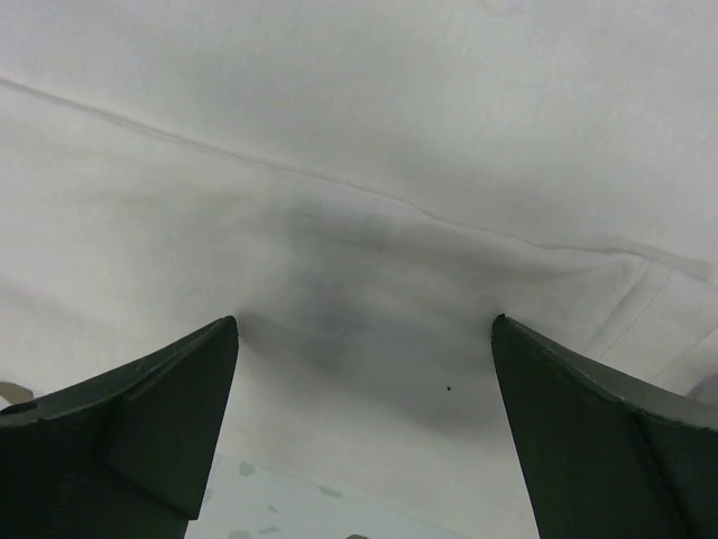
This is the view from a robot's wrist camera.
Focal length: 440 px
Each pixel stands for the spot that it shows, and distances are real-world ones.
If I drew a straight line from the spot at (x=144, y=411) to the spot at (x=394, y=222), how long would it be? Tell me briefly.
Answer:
It's about 3.4 in.
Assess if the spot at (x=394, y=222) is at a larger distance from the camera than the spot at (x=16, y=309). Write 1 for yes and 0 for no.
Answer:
0
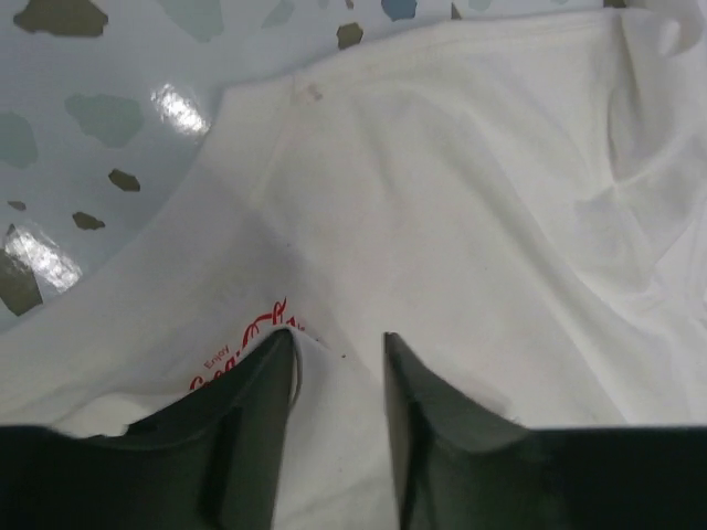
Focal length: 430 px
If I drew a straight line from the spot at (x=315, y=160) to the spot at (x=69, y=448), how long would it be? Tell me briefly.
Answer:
It's about 6.1 in.
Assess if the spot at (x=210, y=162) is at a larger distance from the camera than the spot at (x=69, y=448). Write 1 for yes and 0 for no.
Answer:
1
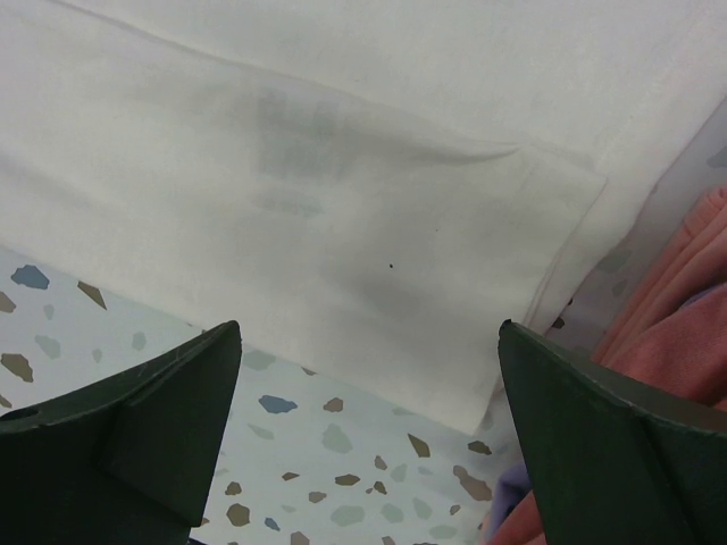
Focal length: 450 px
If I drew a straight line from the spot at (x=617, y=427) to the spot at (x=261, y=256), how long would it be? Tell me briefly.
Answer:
It's about 6.2 in.
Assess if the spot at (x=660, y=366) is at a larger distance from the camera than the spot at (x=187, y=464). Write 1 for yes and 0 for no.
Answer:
1
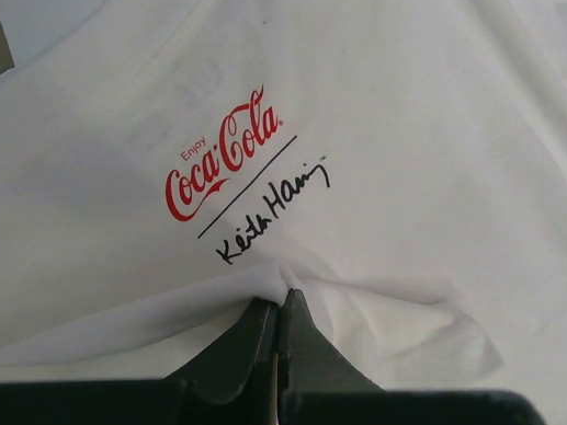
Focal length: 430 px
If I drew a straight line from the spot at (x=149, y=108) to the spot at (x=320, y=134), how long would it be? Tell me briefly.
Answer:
It's about 2.9 in.
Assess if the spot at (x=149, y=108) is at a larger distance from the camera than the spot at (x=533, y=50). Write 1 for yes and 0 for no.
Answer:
0
